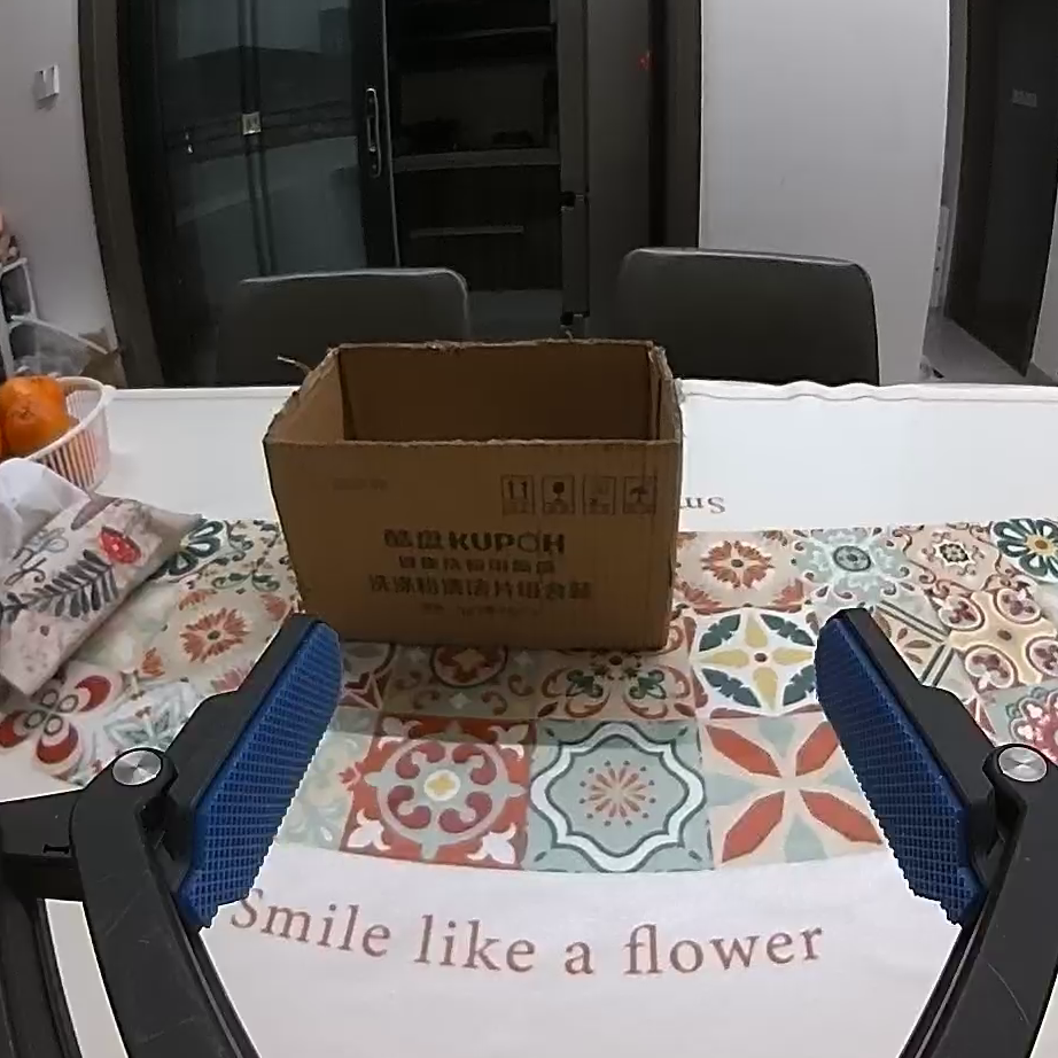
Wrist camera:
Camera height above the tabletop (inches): 12.5
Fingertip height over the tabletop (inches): 8.9
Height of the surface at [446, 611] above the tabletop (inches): 1.3
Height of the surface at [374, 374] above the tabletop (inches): 5.1
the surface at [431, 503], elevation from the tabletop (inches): 4.5
